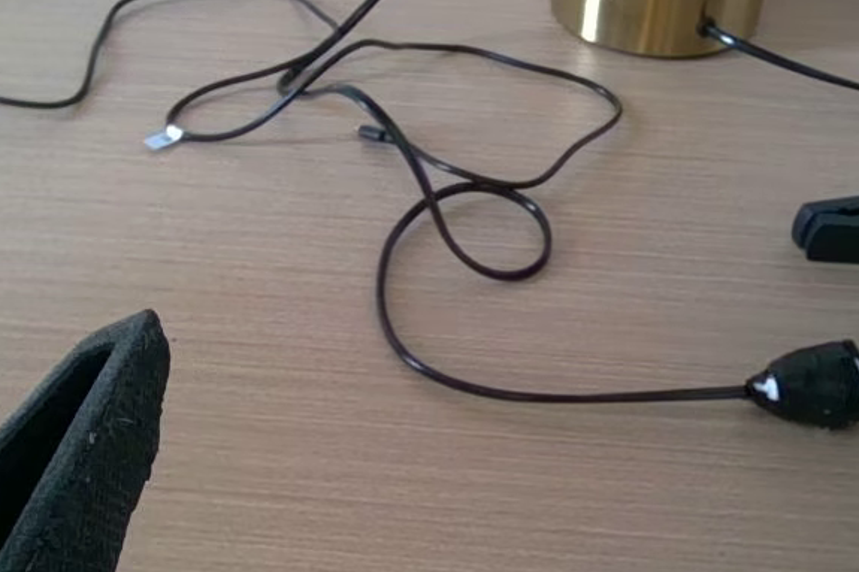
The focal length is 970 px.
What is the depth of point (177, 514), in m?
0.333
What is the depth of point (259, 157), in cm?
47.2
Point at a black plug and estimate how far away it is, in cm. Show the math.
Pixel: (817, 387)
Edge pixels: (817, 345), (817, 426)
Size in the image = 426 - 345 = 81 px
Actual size: about 3.0 cm
Depth = focal length * actual size / size in the image = 970 * 3.0 / 81 = 35.9 cm
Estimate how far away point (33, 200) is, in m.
0.437
